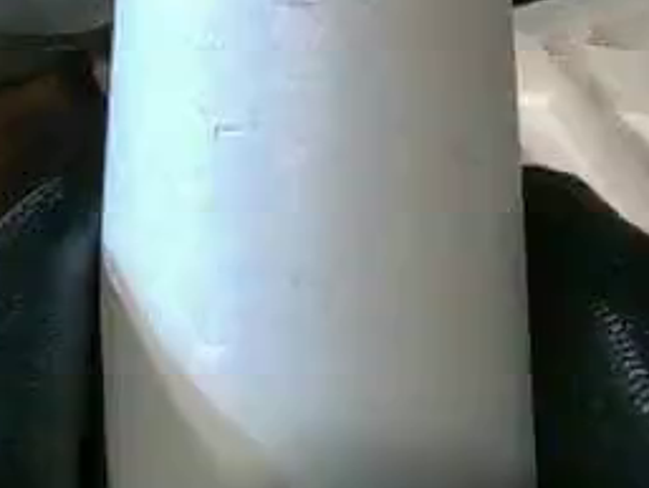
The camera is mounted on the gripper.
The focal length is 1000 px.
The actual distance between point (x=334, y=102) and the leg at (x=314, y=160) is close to 0.5 cm.
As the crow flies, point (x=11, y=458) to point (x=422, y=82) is 4.3 cm.
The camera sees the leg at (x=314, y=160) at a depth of 7.9 cm.
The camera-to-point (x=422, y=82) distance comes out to 8.2 cm.
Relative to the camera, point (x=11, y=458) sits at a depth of 7.0 cm.
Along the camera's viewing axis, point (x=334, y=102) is 8.0 cm out.
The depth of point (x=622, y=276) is 8.7 cm.
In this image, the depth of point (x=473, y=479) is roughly 8.0 cm.
